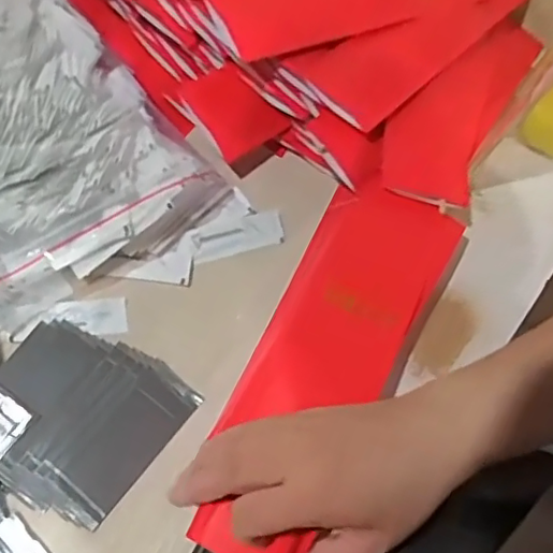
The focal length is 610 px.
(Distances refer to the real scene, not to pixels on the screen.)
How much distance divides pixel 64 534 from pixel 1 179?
25.7cm

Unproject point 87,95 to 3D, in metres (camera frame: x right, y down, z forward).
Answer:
(-0.151, -0.140, 0.480)

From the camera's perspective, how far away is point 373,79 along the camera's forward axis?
571mm

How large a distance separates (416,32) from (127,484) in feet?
1.529

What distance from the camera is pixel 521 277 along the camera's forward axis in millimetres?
572

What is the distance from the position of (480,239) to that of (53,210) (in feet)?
1.194

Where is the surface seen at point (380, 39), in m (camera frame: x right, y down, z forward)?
(0.079, -0.198, 0.589)

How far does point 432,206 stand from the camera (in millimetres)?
540

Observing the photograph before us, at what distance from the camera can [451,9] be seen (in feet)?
2.139

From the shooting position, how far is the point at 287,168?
0.575m

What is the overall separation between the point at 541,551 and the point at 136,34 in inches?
19.95

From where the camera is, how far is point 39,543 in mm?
359

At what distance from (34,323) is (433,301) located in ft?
0.986

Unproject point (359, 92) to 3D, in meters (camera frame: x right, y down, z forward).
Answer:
(0.059, -0.147, 0.559)

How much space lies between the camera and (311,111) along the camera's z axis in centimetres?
55.4

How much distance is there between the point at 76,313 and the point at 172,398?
0.330 feet

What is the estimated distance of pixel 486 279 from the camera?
1.850 feet

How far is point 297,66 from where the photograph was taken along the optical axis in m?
0.548
